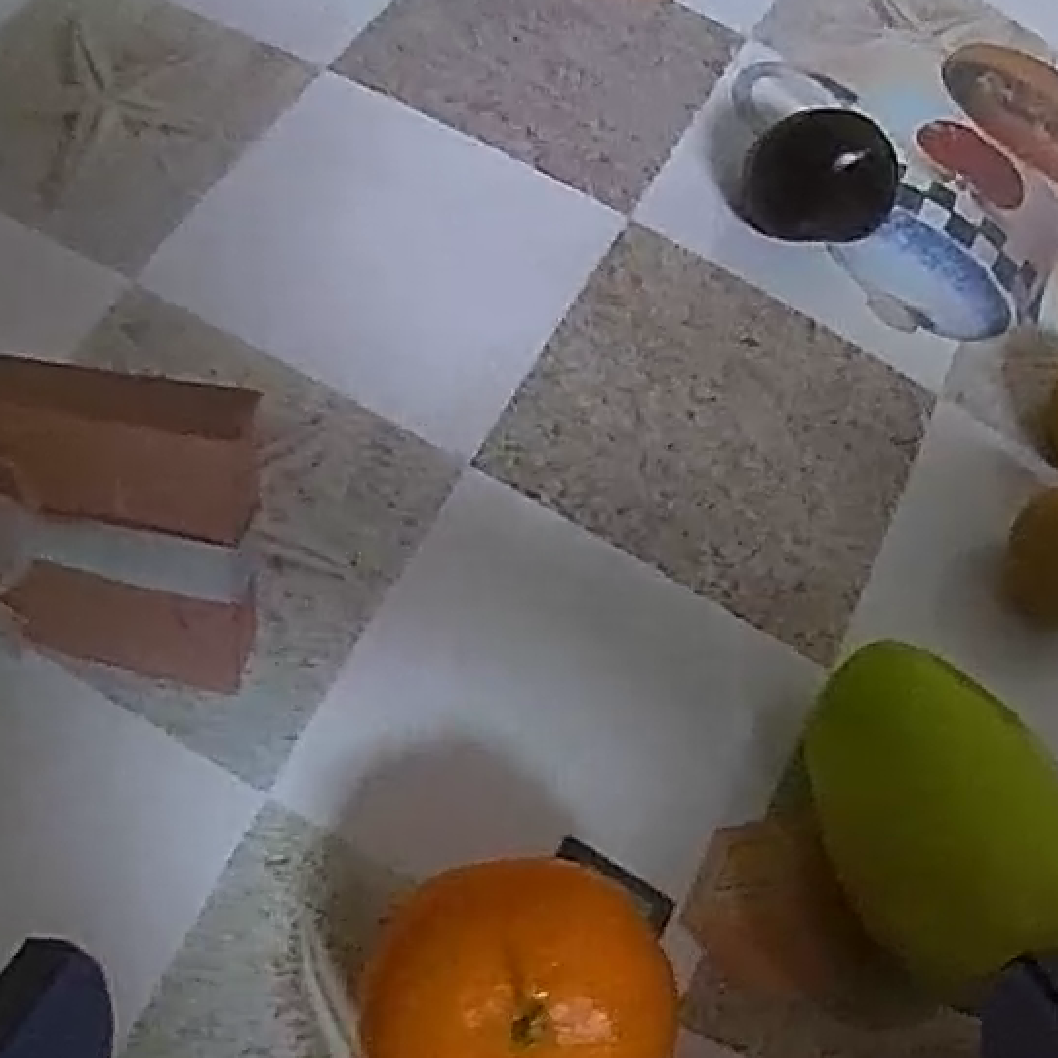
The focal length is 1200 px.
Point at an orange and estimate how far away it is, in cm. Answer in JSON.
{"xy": [522, 1008], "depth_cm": 13.3}
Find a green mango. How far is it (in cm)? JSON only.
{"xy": [957, 830], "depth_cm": 15.2}
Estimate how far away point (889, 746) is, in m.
0.16
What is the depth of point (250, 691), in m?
0.17
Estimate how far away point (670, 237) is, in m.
0.21
